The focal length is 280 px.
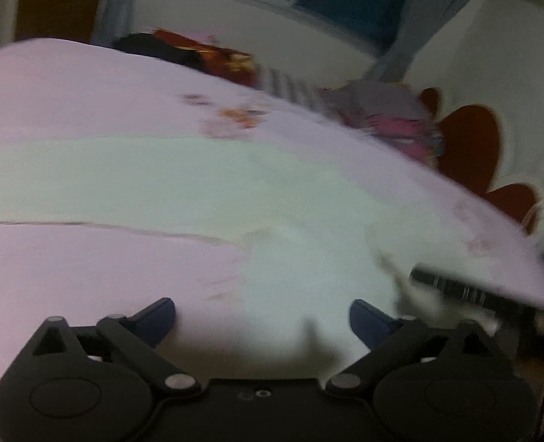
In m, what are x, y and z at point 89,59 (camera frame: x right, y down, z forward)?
(-0.315, -0.291, 0.355)

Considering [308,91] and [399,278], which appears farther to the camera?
[308,91]

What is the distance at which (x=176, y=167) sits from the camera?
272mm

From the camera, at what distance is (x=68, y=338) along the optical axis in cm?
6.6

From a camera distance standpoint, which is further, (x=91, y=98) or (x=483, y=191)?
(x=483, y=191)

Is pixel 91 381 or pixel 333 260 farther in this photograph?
pixel 333 260

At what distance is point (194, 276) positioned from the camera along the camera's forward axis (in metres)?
0.204

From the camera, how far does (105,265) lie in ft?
0.580

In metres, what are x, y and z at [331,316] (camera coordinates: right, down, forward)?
(0.052, 0.082, 0.229)

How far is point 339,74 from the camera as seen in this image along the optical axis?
1772mm

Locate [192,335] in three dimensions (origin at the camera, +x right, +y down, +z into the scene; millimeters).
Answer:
(-54, 77, 174)

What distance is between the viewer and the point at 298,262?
25.5cm

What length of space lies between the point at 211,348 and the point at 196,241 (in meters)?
0.089

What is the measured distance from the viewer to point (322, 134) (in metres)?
0.475

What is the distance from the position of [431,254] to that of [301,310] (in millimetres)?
264

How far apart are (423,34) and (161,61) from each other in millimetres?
1928

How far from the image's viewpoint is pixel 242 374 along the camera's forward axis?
169 millimetres

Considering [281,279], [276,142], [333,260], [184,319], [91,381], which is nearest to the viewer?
[91,381]

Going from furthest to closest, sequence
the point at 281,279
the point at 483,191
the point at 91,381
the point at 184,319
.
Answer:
the point at 483,191 > the point at 281,279 > the point at 184,319 > the point at 91,381

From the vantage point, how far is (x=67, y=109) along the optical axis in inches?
10.17

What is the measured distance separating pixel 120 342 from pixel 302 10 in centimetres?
202.5

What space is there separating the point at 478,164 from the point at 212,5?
1851 mm

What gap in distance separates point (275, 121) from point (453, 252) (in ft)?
1.231
